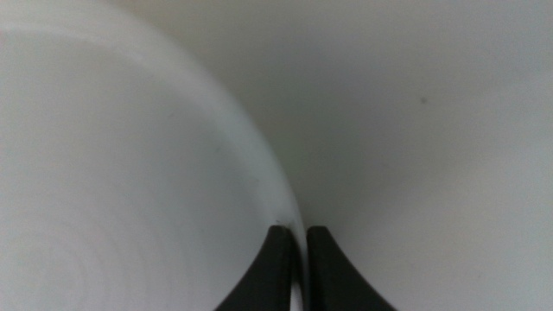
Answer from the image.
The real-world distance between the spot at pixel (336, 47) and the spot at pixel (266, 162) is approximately 4.4 cm.
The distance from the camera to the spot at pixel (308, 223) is 13.6 cm.
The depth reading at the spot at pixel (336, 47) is 12.6 cm.
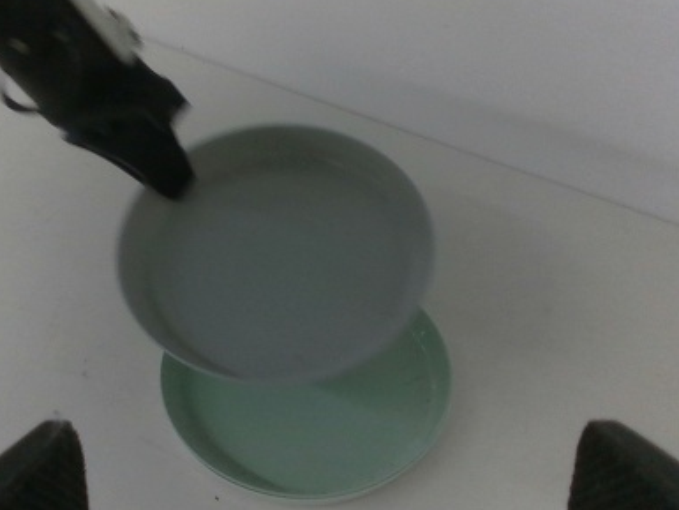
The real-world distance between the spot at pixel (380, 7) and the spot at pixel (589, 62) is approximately 17.7 cm.
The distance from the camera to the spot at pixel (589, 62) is 60.9 cm.
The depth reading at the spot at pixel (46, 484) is 9.7 cm.
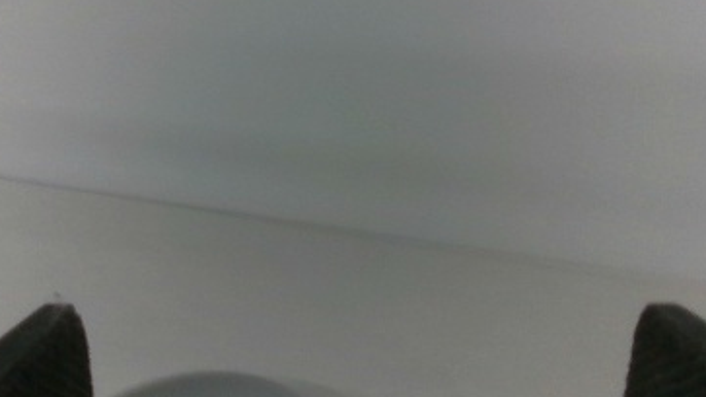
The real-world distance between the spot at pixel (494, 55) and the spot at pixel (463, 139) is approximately 7.0 cm.
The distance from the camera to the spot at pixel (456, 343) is 60.2 cm.
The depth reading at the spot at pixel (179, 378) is 55.7 cm.
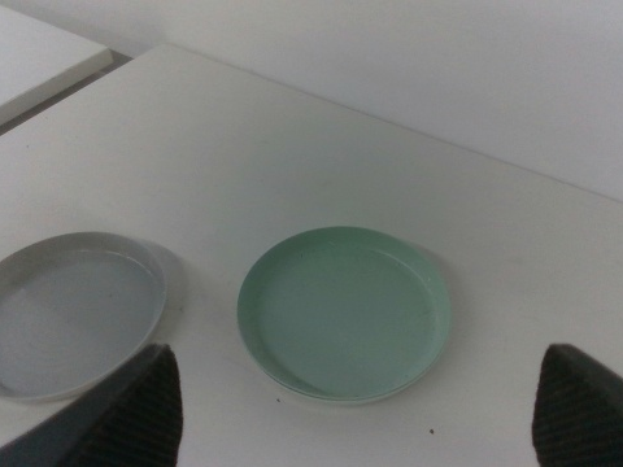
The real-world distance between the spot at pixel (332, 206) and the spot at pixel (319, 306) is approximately 13.2 cm.
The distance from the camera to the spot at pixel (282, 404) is 47.3 cm.
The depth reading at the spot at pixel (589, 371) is 10.0 cm.
